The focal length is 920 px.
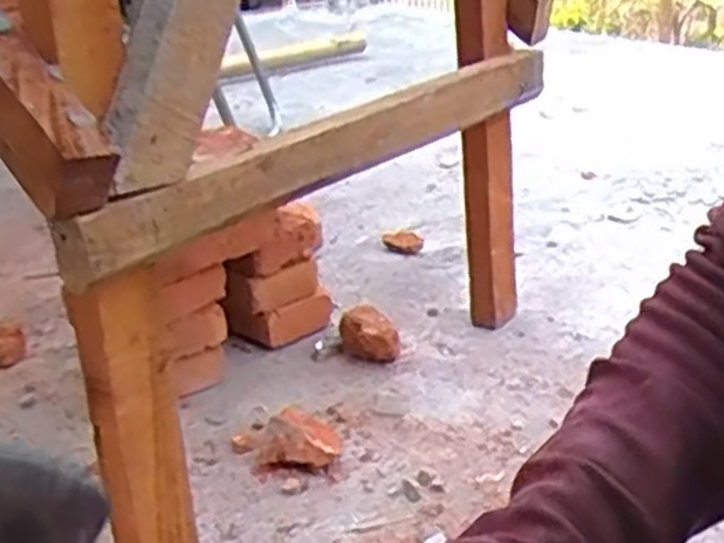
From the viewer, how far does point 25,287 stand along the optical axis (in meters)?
1.366

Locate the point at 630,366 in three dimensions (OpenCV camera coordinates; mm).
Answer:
(112, 40, 381)

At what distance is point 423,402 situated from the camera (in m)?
1.006

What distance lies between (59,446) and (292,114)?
1.487 m

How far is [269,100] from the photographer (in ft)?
7.650

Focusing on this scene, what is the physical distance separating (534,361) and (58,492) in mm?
935

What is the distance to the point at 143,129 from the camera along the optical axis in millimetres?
611

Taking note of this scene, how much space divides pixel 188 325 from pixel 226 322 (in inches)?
2.30

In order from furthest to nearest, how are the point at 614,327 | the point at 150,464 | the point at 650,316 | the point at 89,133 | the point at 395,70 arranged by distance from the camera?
the point at 395,70
the point at 614,327
the point at 150,464
the point at 89,133
the point at 650,316

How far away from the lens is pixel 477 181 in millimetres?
1096

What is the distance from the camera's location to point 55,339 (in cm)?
120.0

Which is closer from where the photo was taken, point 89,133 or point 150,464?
point 89,133

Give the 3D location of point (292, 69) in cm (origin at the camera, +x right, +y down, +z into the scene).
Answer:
(-19.4, -56.9, 257.8)

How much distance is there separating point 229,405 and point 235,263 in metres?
0.160

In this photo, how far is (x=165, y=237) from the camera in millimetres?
645

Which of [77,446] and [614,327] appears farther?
[614,327]

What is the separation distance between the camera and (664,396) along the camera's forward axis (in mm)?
364

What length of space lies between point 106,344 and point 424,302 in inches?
26.57

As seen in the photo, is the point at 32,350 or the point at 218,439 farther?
the point at 32,350

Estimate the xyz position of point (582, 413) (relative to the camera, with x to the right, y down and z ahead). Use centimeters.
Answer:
(9.1, 5.8, 37.5)

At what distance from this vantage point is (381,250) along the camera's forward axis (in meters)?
1.450

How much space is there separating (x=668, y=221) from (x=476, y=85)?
0.604 metres

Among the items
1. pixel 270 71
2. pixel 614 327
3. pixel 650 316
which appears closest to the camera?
pixel 650 316
